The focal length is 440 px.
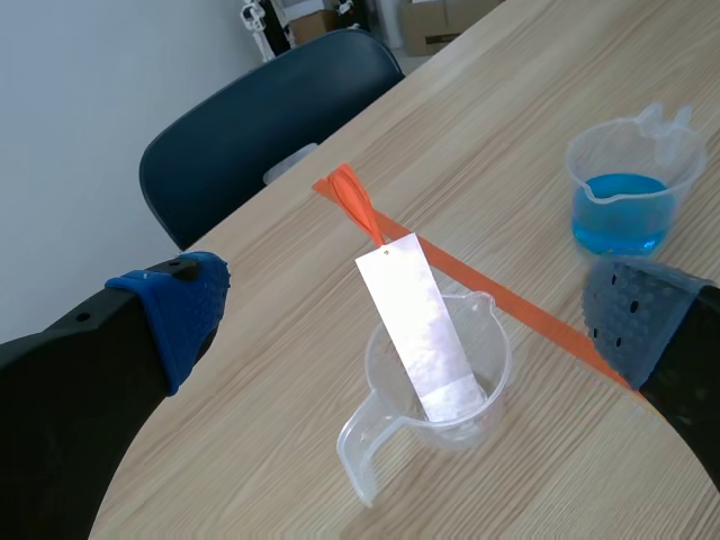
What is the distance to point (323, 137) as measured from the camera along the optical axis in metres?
0.739

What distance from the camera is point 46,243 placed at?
1.026m

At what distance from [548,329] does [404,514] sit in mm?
184

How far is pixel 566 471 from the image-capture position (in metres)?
0.298

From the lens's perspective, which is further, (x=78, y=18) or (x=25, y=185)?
(x=78, y=18)

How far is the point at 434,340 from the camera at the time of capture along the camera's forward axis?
1.040ft

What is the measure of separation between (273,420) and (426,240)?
232 millimetres

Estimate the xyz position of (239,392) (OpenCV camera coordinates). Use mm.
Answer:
(-118, 108, 416)

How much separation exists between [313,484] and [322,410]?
60 mm

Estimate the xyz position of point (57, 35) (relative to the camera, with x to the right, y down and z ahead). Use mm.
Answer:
(-721, -573, 1033)

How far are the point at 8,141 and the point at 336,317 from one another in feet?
3.149

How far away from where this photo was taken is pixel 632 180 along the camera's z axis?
394mm

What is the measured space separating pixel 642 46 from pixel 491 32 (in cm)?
22.5

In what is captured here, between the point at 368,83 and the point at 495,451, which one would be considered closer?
the point at 495,451

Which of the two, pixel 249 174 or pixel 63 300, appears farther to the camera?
pixel 63 300

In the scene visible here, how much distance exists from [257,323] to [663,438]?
0.360 meters

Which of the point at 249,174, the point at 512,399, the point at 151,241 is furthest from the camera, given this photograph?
the point at 151,241

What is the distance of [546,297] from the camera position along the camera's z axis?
383 mm

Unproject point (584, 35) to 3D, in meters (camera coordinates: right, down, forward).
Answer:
(0.308, -0.340, 0.612)

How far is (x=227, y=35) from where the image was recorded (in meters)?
1.582

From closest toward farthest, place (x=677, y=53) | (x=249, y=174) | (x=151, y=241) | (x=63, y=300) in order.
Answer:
(x=677, y=53) → (x=249, y=174) → (x=63, y=300) → (x=151, y=241)

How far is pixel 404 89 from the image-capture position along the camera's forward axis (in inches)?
26.03

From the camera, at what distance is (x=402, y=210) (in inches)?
19.79
